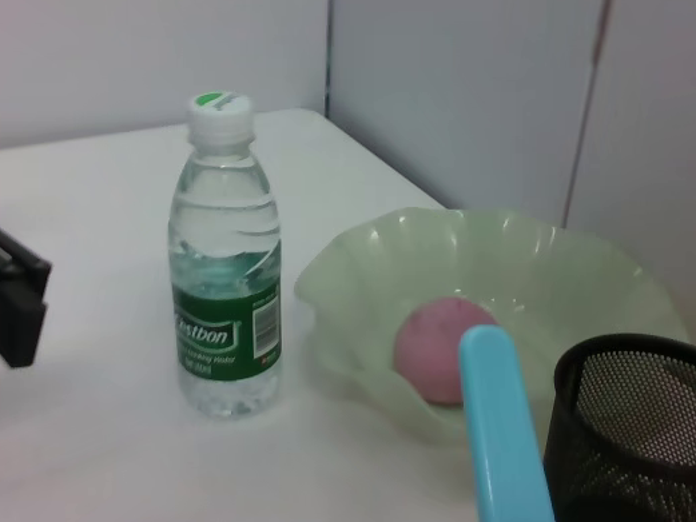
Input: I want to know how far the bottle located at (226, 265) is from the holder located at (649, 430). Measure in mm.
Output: 212 mm
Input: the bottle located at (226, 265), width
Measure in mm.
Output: 58 mm
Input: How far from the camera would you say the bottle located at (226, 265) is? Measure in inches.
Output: 16.0 in
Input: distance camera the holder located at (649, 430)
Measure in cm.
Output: 36.2 cm
